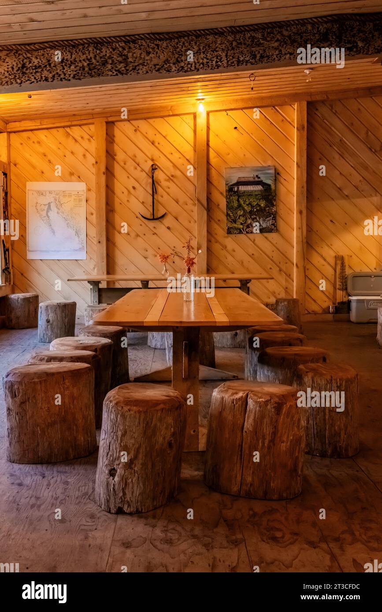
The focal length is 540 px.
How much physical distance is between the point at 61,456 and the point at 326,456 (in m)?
1.43

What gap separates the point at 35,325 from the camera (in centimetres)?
786

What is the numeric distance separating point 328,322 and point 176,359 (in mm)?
5424

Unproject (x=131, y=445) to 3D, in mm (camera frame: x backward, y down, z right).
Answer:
(-2275, 590, -254)

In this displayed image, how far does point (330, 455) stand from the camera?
9.58ft

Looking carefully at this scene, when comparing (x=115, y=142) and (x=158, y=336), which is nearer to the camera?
(x=158, y=336)

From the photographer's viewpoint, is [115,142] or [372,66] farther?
[115,142]

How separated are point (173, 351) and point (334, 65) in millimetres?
5212

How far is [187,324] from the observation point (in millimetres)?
2701

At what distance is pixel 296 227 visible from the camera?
26.4 ft

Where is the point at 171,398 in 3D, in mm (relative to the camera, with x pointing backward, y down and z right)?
(-2420, 417, -89)

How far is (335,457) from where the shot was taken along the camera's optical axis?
2918 millimetres

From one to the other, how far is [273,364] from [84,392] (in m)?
1.22

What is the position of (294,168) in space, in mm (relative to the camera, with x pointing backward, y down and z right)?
(-8117, -2079, 1570)

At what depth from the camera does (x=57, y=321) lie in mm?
6633

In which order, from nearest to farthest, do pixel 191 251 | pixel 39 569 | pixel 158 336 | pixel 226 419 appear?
pixel 39 569 → pixel 226 419 → pixel 158 336 → pixel 191 251

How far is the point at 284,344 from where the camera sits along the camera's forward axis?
152 inches

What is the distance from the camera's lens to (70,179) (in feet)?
27.5

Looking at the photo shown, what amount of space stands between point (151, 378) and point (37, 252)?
15.5 ft

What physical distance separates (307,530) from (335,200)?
22.2 feet

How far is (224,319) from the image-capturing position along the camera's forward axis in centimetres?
275

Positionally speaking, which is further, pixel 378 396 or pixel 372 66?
pixel 372 66

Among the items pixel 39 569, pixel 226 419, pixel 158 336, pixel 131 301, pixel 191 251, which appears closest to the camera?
pixel 39 569
